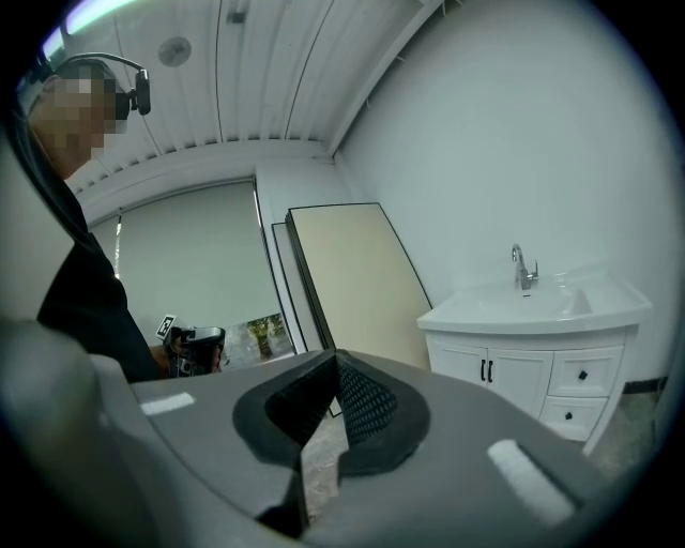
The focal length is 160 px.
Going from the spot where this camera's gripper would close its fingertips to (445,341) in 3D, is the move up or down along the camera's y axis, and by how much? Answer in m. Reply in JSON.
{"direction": "down", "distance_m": 0.321}

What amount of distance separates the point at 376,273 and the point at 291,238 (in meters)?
0.775

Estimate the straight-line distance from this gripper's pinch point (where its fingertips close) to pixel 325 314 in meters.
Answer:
0.917

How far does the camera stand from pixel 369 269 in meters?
1.220

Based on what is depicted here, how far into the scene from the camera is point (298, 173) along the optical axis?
168.1cm

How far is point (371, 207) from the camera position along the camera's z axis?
1.501 meters

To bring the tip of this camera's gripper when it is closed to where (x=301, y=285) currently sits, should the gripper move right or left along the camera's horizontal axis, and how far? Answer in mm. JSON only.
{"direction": "left", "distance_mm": 316}

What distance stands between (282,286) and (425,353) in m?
1.380

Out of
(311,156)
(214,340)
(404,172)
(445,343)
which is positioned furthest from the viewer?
(311,156)

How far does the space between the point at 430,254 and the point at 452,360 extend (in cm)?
81.0

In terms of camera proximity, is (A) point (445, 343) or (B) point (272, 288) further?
(B) point (272, 288)

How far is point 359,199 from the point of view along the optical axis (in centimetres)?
174.7

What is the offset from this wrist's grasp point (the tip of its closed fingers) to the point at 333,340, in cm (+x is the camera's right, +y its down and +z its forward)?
(-2.7, 37.6, 84.3)

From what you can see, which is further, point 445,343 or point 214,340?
point 445,343

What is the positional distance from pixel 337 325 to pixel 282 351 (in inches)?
43.57

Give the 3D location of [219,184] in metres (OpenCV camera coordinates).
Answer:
(-1.378, -1.006, 1.493)

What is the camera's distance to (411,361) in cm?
104.2

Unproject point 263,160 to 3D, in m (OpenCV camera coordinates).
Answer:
(-0.857, -1.273, 1.536)

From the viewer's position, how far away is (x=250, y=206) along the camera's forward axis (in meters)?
1.626

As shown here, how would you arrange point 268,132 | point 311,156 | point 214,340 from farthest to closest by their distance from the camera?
point 311,156
point 268,132
point 214,340

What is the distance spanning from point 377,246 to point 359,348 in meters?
0.808

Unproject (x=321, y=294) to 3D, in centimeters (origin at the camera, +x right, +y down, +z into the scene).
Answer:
(-11.2, 15.2, 103.2)

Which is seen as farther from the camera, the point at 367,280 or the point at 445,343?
the point at 367,280

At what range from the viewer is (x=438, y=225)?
1.088 metres

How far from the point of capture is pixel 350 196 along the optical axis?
6.067 ft

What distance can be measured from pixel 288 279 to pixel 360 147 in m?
1.628

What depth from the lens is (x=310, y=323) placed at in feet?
4.275
